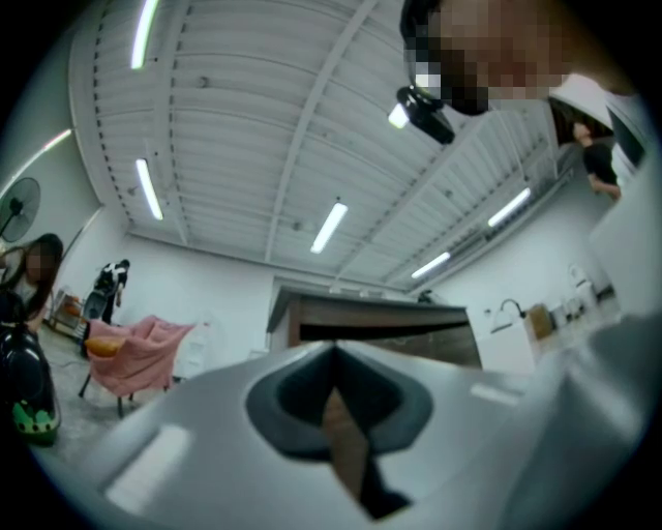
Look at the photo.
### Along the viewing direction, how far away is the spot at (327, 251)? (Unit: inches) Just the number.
140.2

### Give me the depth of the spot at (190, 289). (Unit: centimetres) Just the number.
245.3

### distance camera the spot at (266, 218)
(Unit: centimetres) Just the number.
265.0

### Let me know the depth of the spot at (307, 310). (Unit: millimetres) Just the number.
278

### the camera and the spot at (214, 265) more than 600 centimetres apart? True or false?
false

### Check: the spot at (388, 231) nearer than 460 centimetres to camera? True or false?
true

